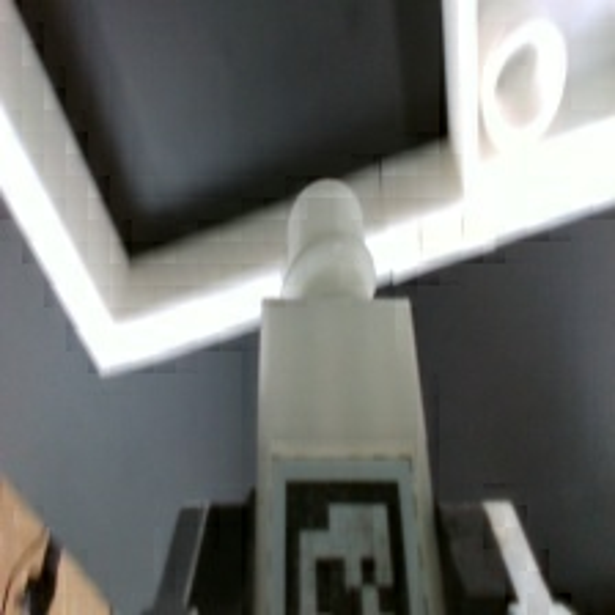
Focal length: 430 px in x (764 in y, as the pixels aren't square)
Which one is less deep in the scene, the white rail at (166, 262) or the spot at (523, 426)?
The white rail at (166, 262).
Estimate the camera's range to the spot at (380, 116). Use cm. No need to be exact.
It's about 22cm away.
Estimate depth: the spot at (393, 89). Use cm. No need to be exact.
Looks like 21cm.
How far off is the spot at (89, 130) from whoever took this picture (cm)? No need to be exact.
Close to 22cm.
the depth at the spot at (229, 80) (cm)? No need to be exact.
21cm, roughly.
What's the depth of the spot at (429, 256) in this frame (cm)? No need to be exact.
Its depth is about 22cm.
